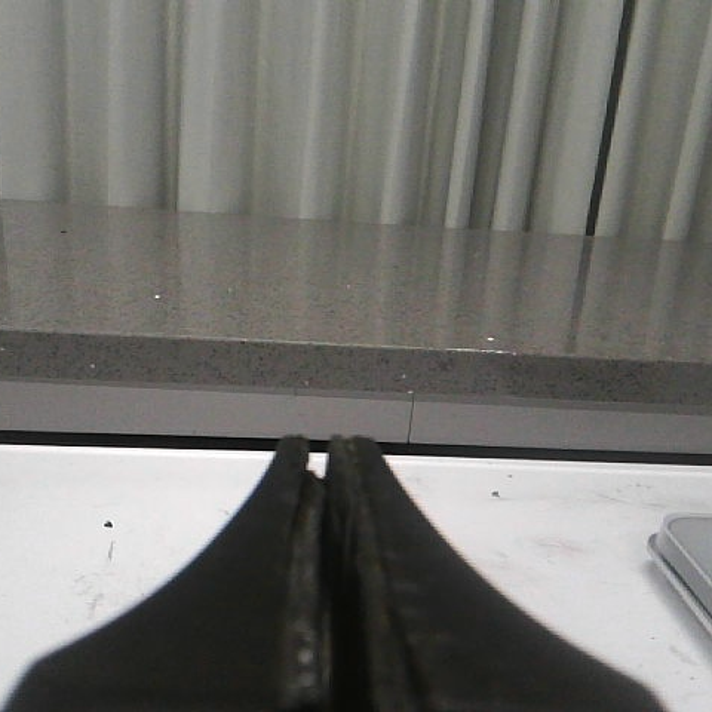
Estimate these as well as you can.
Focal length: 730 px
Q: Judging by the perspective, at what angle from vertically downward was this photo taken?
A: About 71 degrees
